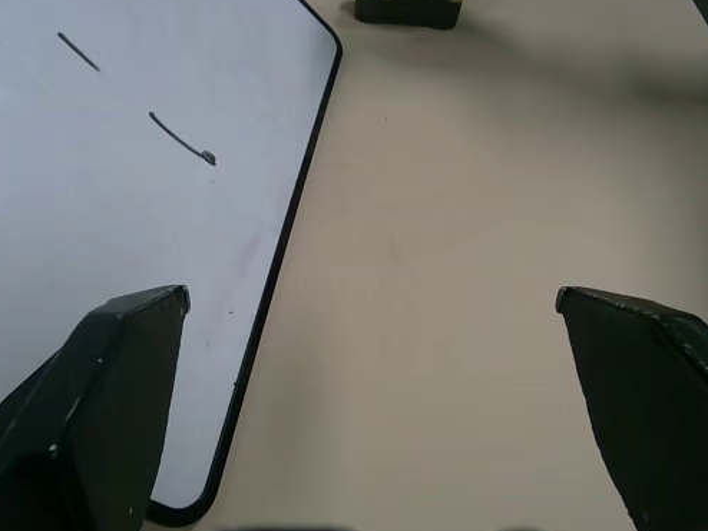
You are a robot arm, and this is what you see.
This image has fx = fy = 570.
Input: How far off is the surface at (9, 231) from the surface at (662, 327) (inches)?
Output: 6 in
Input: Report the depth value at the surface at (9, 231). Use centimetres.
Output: 15 cm
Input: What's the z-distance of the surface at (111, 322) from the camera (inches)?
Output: 3 in
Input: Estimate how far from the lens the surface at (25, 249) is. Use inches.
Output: 6 in
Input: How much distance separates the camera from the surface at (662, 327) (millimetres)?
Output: 76 mm
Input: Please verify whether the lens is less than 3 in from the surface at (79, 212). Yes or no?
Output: no
